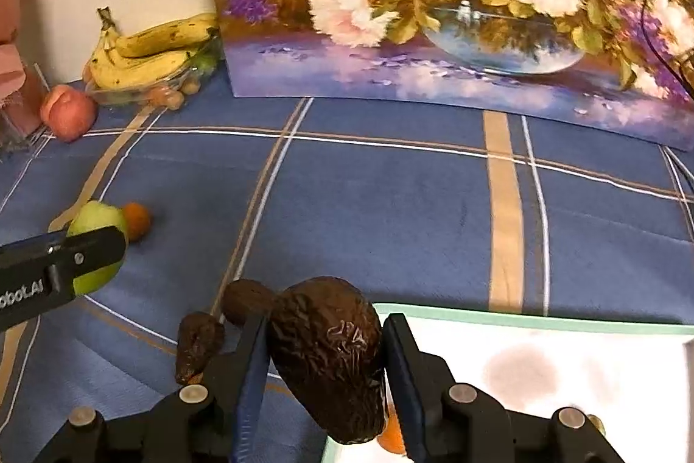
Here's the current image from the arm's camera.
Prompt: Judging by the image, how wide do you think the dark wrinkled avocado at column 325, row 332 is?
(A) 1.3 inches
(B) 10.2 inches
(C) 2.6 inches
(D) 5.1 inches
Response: A

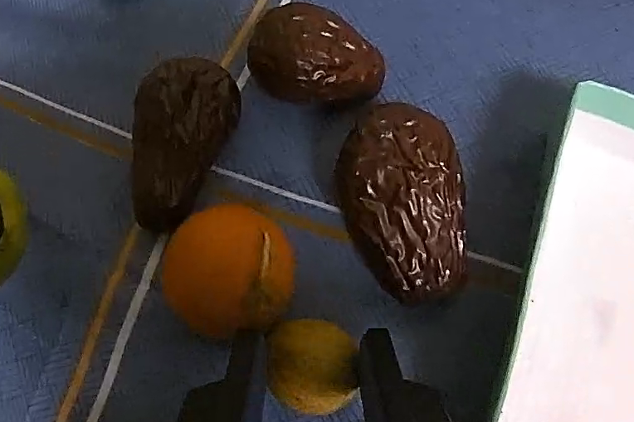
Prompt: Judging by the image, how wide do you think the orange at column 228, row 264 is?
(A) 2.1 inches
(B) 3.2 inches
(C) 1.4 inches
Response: C

